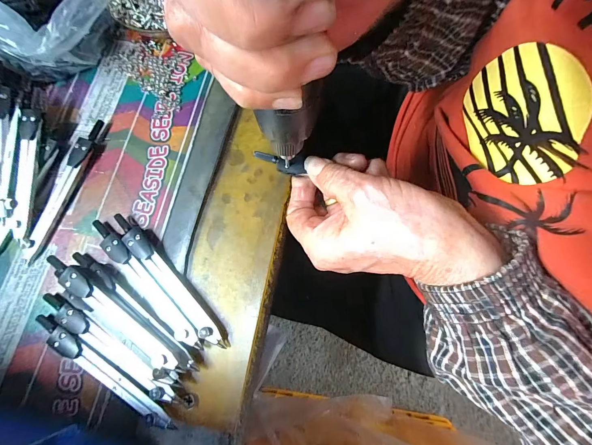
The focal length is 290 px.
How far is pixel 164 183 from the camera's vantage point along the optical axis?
0.216 meters

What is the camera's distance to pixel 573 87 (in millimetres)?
141

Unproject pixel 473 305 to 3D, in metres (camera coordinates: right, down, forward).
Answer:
(0.087, 0.041, 0.143)

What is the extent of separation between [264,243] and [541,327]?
0.503ft

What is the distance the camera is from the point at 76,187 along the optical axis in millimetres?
221

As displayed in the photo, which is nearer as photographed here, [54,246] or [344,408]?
[54,246]

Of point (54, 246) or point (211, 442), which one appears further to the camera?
point (54, 246)

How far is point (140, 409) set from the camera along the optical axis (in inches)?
6.75

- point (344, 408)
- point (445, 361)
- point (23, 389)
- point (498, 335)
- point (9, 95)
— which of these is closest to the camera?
point (498, 335)

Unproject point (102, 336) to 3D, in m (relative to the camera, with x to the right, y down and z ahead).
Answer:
(-0.123, 0.072, 0.186)

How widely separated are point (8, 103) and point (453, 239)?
0.309 meters

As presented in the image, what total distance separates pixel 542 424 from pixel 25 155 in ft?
1.204

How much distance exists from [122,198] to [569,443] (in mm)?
300

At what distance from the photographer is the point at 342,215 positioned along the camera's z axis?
172 millimetres

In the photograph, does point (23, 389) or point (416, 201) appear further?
point (23, 389)

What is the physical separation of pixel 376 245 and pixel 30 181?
252mm

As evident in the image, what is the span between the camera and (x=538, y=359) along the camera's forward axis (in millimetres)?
130

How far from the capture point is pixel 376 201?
6.00 inches

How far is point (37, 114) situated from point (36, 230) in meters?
0.086

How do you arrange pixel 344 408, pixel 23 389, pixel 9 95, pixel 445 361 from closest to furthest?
pixel 445 361, pixel 23 389, pixel 9 95, pixel 344 408

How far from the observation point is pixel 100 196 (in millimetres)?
219

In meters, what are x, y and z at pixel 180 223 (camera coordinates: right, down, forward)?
(-0.081, 0.001, 0.205)

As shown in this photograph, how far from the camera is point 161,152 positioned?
223mm
